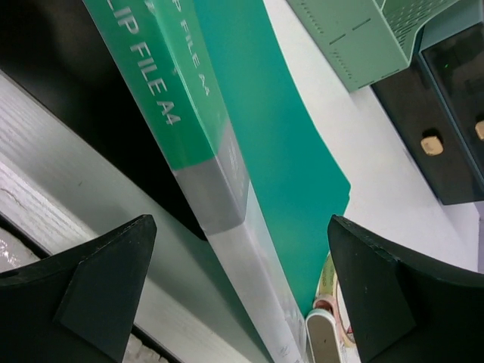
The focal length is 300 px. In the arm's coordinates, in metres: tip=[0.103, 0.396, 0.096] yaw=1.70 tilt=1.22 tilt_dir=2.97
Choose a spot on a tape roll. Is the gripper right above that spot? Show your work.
Tape roll: pixel (328, 299)
Going straight down, the gripper lands at: (236, 222)
Offset right in the picture ≈ 0.174 m
Offset up in the picture ≈ -0.058 m
Picture right, in the arm's axes = (cos(yaw), sin(yaw)) = (cos(1.70), sin(1.70)) = (-0.129, 0.992)
Picture up, in the arm's axes = (-sin(yaw), cos(yaw)) = (-0.992, -0.129)
Move = offset right × picture right + offset up × picture up = 0.174 × (-0.129, 0.992) + (-0.058) × (-0.992, -0.129) = (0.035, 0.180) m
New position = tip + move = (0.103, 0.396) + (0.035, 0.180) = (0.138, 0.576) m
Length of the move = √(0.035² + 0.180²) = 0.183 m
Lined up (within 0.02 m)? 0.183 ≥ 0.02, so no
